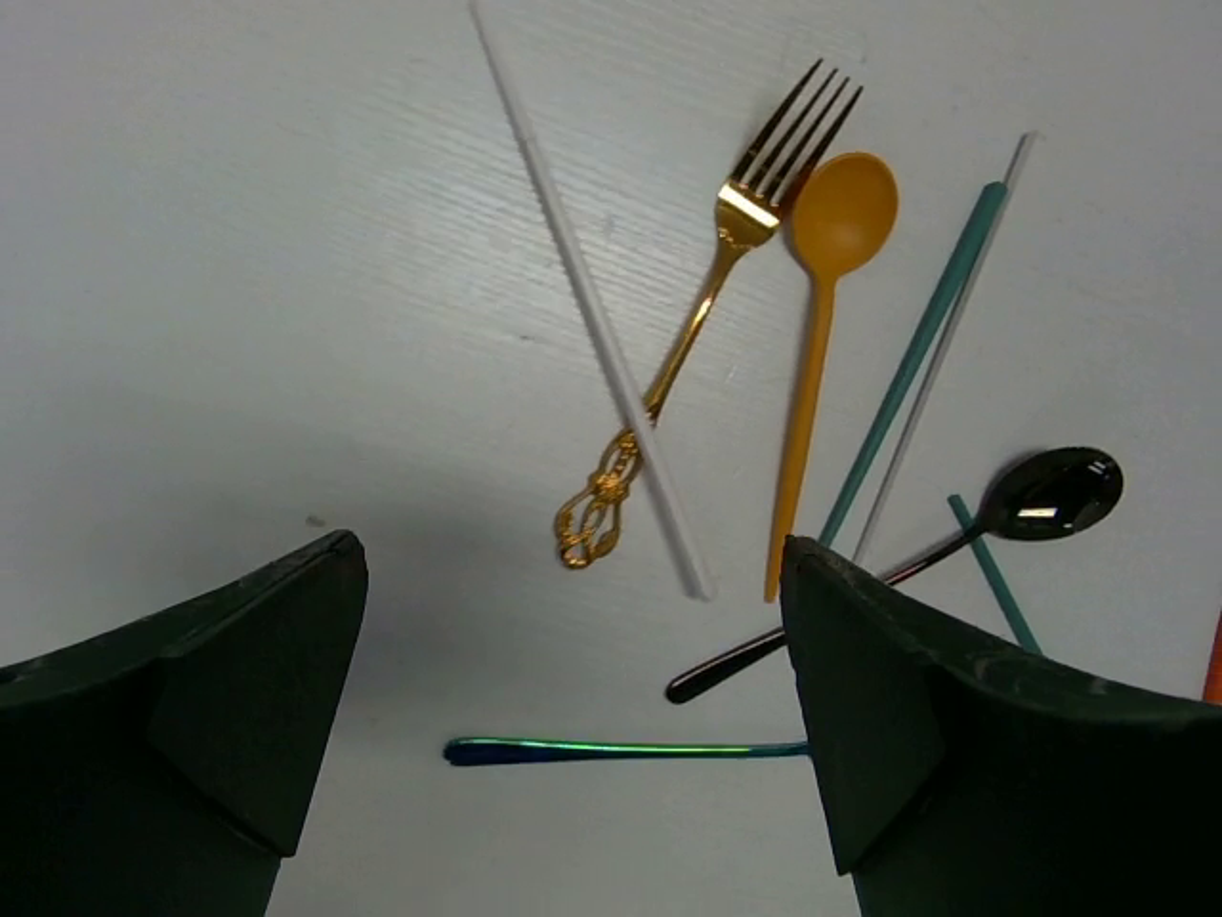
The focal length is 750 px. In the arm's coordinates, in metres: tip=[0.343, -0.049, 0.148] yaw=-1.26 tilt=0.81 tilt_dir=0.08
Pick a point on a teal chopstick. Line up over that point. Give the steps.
Teal chopstick: pixel (982, 549)
Spot straight below the gripper: (501, 475)
Offset right in the picture: about 0.208 m
Offset up in the picture: about -0.037 m
Picture right, in the arm's axes = (cos(yaw), sin(yaw)) = (cos(-1.26), sin(-1.26)) = (0.306, -0.952)
Picture up, in the arm's axes = (-sin(yaw), cos(yaw)) = (0.952, 0.306)
Move = offset right * picture right + offset up * picture up = 0.208 * (0.306, -0.952) + (-0.037) * (0.952, 0.306) = (0.028, -0.209) m
Target = tip + move = (0.343, -0.049) + (0.028, -0.209) = (0.371, -0.258) m
Distance to move = sqrt(0.028^2 + (-0.209)^2) = 0.211 m
Lined up before the move (within 0.02 m)? 0.211 >= 0.02, so no
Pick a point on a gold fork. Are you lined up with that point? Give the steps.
Gold fork: pixel (757, 195)
Spot straight below the gripper: (501, 475)
Offset right in the picture: about 0.095 m
Offset up in the picture: about 0.104 m
Picture right, in the arm's axes = (cos(yaw), sin(yaw)) = (cos(-1.26), sin(-1.26)) = (0.306, -0.952)
Picture up, in the arm's axes = (-sin(yaw), cos(yaw)) = (0.952, 0.306)
Move = offset right * picture right + offset up * picture up = 0.095 * (0.306, -0.952) + 0.104 * (0.952, 0.306) = (0.128, -0.059) m
Target = tip + move = (0.343, -0.049) + (0.128, -0.059) = (0.471, -0.108) m
Distance to move = sqrt(0.128^2 + (-0.059)^2) = 0.141 m
Lined up (within 0.02 m)? 0.141 >= 0.02, so no
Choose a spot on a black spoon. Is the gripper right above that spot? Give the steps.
Black spoon: pixel (1058, 491)
Spot straight below the gripper: (501, 475)
Offset right in the picture: about 0.225 m
Offset up in the picture: about -0.010 m
Picture right, in the arm's axes = (cos(yaw), sin(yaw)) = (cos(-1.26), sin(-1.26)) = (0.306, -0.952)
Picture up, in the arm's axes = (-sin(yaw), cos(yaw)) = (0.952, 0.306)
Move = offset right * picture right + offset up * picture up = 0.225 * (0.306, -0.952) + (-0.010) * (0.952, 0.306) = (0.059, -0.217) m
Target = tip + move = (0.343, -0.049) + (0.059, -0.217) = (0.402, -0.266) m
Distance to move = sqrt(0.059^2 + (-0.217)^2) = 0.225 m
Lined up (within 0.02 m)? 0.225 >= 0.02, so no
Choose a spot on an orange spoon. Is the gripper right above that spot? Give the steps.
Orange spoon: pixel (846, 209)
Spot straight below the gripper: (501, 475)
Offset right in the picture: about 0.129 m
Offset up in the picture: about 0.099 m
Picture right, in the arm's axes = (cos(yaw), sin(yaw)) = (cos(-1.26), sin(-1.26)) = (0.306, -0.952)
Picture up, in the arm's axes = (-sin(yaw), cos(yaw)) = (0.952, 0.306)
Move = offset right * picture right + offset up * picture up = 0.129 * (0.306, -0.952) + 0.099 * (0.952, 0.306) = (0.134, -0.093) m
Target = tip + move = (0.343, -0.049) + (0.134, -0.093) = (0.477, -0.142) m
Distance to move = sqrt(0.134^2 + (-0.093)^2) = 0.163 m
Lined up (within 0.02 m)? 0.163 >= 0.02, so no
